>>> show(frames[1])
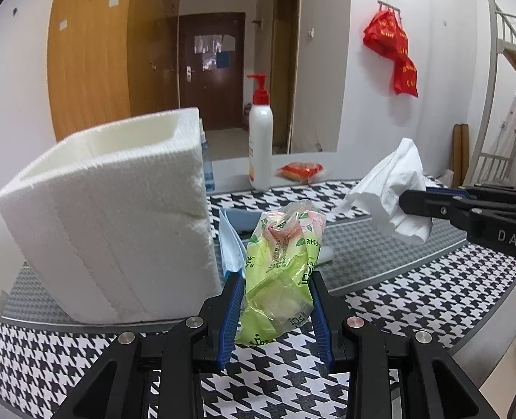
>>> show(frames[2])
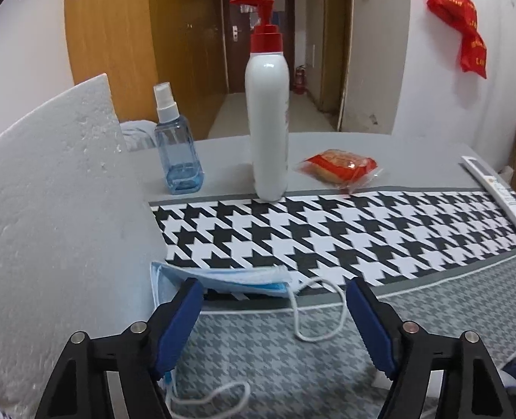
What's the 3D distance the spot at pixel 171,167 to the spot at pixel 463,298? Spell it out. Three hundred twenty-five millimetres.
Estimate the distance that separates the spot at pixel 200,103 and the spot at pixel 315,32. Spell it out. One thousand seven hundred seventy-two millimetres.
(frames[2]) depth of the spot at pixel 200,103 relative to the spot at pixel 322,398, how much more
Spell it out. One thousand seven hundred sixty-two millimetres.
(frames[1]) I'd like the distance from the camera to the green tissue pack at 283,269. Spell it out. One hundred four millimetres.
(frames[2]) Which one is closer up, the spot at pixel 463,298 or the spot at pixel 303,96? The spot at pixel 463,298.
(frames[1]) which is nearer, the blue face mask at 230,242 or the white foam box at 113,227 The white foam box.
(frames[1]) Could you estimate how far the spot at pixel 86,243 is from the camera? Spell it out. One hundred thirty millimetres.
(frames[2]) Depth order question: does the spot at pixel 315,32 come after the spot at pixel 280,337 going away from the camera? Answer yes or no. Yes.
